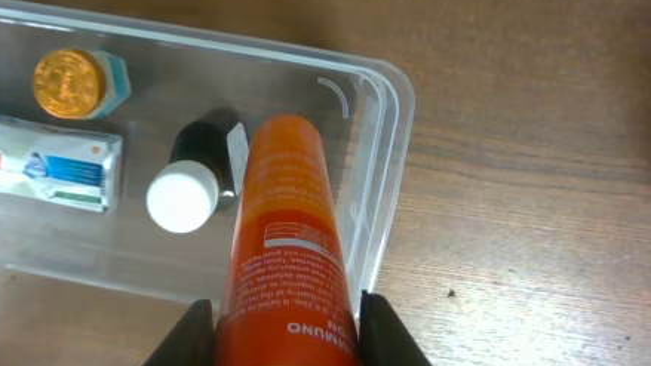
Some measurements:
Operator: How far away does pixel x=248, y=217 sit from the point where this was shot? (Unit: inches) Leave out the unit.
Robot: 4.6
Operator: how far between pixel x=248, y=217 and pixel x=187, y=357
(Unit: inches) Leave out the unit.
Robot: 1.9
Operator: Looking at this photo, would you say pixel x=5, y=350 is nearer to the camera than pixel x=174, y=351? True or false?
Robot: False
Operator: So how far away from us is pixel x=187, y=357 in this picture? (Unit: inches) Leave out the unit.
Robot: 2.8
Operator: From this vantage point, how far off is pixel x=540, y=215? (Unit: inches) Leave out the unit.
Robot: 13.4
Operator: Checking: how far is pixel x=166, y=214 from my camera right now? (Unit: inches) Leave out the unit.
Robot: 8.3
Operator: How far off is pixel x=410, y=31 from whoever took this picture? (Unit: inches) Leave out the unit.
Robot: 12.0
